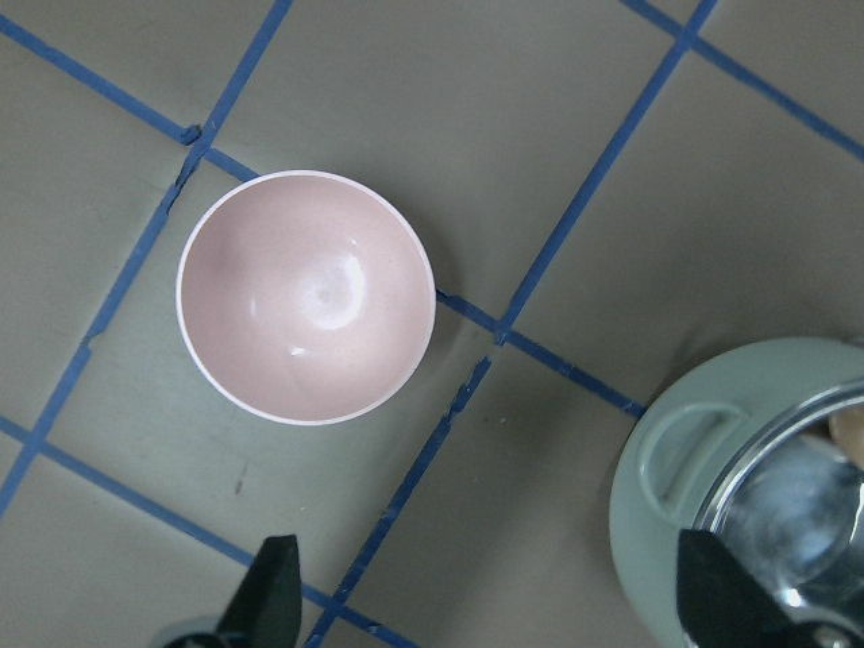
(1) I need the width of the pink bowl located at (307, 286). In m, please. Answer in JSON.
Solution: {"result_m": 0.164}
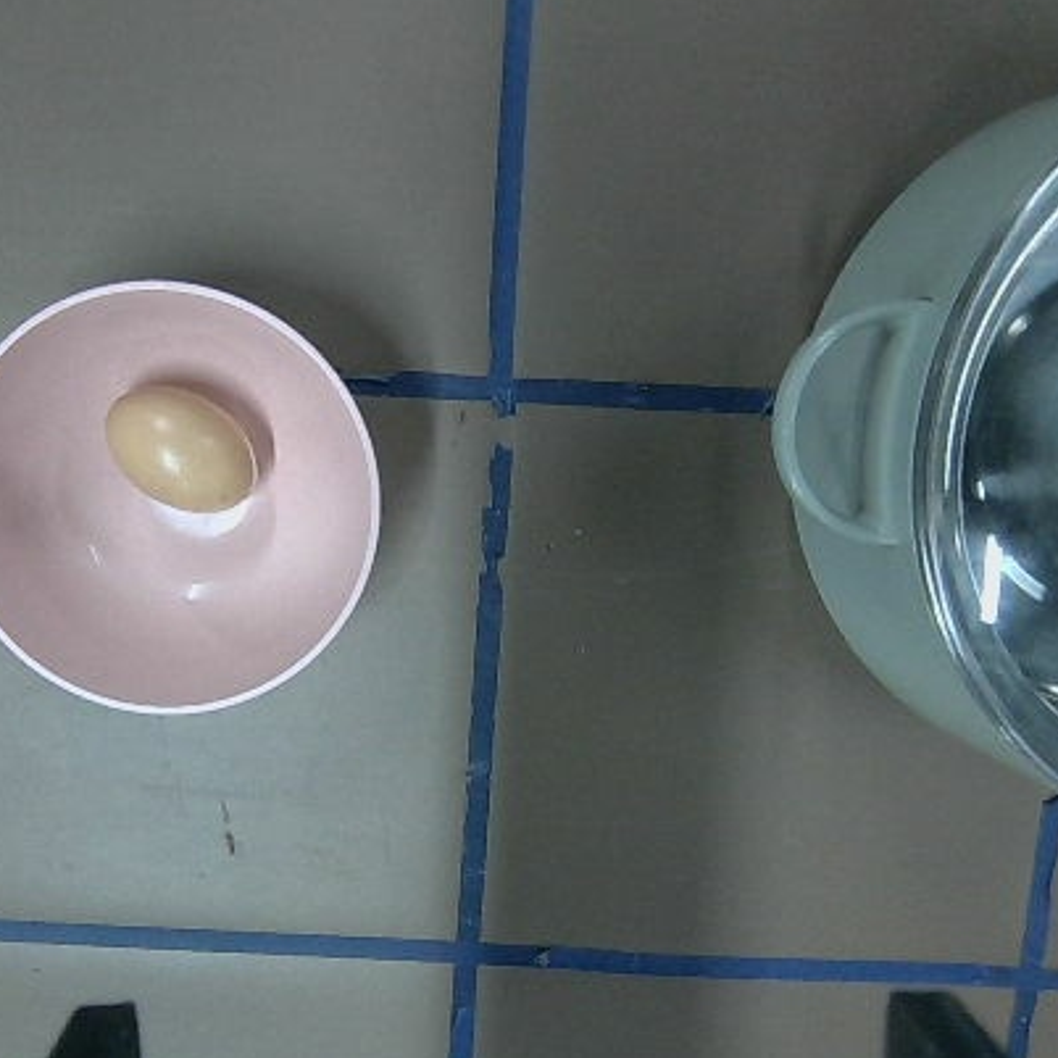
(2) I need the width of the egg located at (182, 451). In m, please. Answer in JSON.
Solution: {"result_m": 0.042}
